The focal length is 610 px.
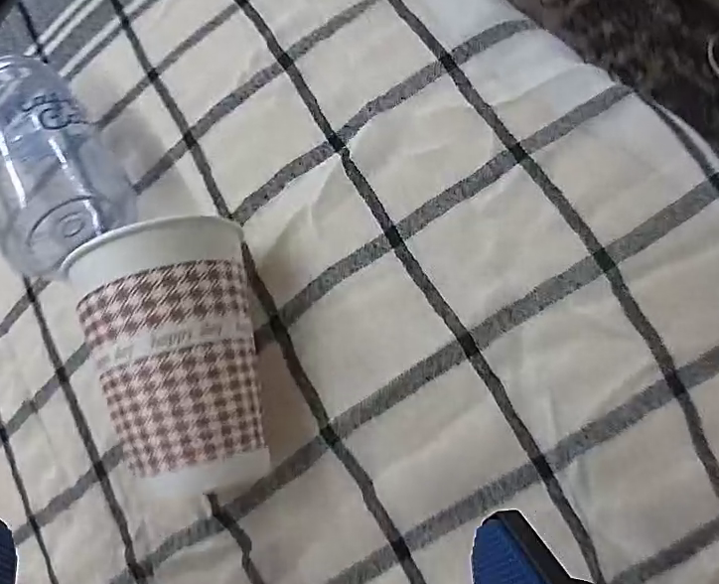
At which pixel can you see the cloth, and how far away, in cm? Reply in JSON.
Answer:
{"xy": [484, 263], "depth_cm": 22.5}

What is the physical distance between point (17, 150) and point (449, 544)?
0.240 metres

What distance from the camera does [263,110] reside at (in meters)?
0.272

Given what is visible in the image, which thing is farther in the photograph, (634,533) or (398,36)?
(398,36)

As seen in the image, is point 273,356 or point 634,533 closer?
point 634,533

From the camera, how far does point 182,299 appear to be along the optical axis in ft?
0.648

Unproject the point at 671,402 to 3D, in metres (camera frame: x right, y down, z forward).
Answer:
(0.111, 0.035, 0.192)

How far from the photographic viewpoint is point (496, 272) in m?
0.223

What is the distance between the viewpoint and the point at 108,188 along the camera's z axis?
243mm

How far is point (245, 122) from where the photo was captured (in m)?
0.273

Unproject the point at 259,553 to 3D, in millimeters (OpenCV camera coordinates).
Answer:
(-37, 103, 223)

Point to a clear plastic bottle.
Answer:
(46, 164)

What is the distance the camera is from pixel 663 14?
71.3 cm

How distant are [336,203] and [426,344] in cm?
6.9

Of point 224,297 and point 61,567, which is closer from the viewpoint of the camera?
point 224,297

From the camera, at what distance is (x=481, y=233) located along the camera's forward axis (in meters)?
0.228

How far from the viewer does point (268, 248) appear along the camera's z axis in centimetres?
25.4

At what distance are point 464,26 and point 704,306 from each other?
0.151 meters

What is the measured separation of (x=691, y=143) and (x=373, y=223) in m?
0.134
